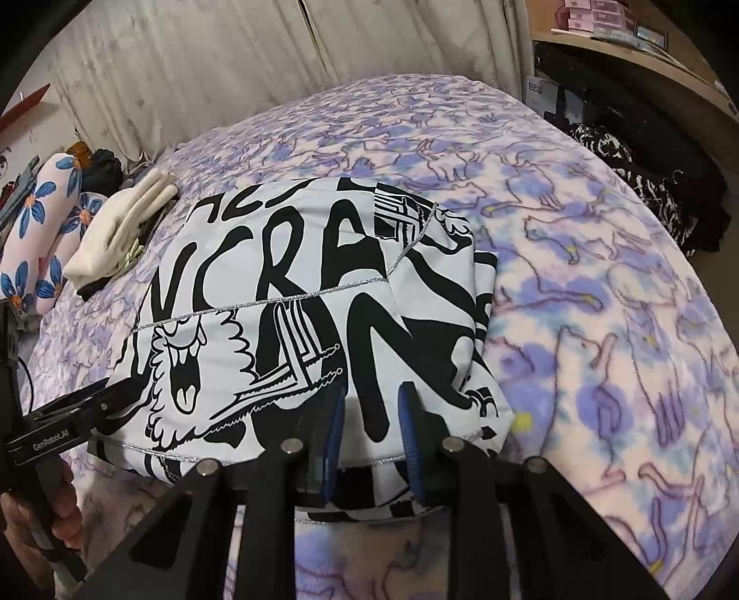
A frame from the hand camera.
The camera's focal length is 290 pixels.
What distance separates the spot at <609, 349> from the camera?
14.4 cm
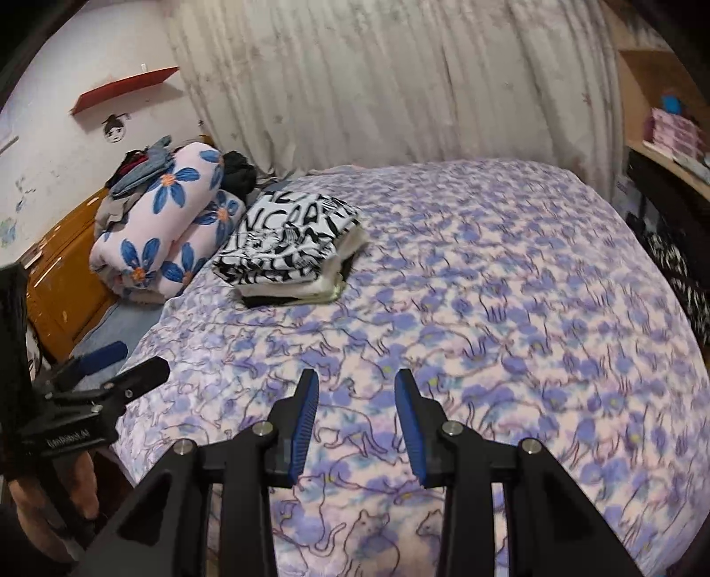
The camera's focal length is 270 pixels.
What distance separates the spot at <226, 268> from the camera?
56.8 cm
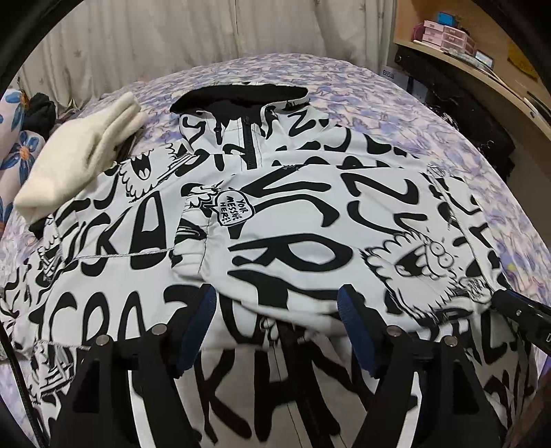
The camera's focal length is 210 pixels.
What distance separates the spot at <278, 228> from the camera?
19.4 cm
